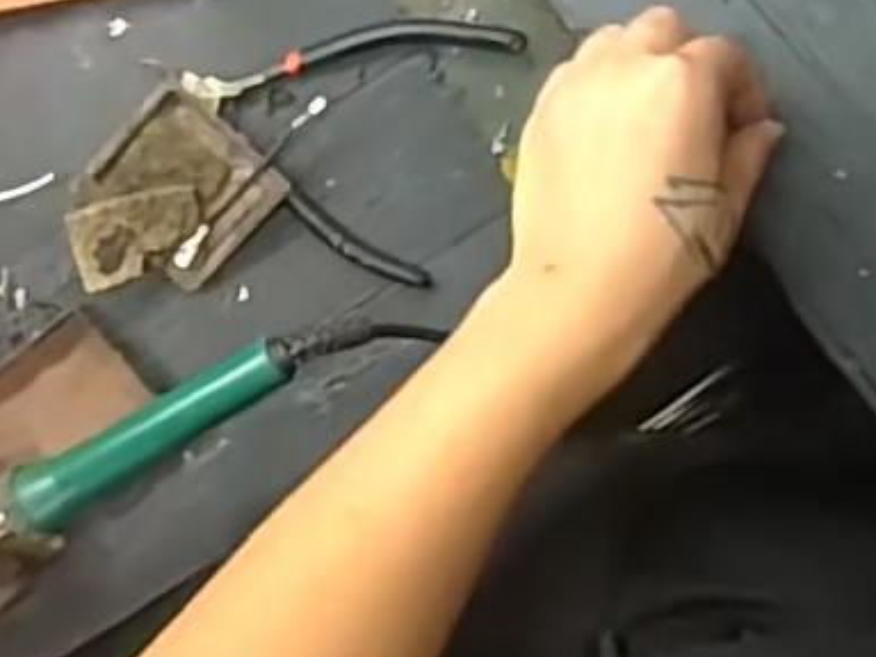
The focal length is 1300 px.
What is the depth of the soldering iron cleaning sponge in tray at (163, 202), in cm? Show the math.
Edges: (236, 129), (87, 294)
Real size ~ 9.7 cm
Apparent size = sqrt((236 - 87)**2 + (294 - 129)**2) = 222 px
Depth = focal length * real size / apparent size = 1300 * 9.7 / 222 = 56.8 cm
